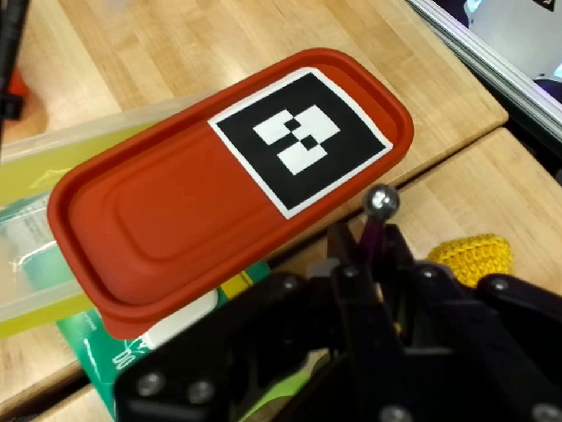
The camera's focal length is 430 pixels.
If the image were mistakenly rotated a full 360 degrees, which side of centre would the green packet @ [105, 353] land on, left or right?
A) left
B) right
A) left

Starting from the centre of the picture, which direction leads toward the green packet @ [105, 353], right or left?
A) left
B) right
A) left

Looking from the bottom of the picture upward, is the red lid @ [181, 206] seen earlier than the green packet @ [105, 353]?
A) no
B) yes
A) no

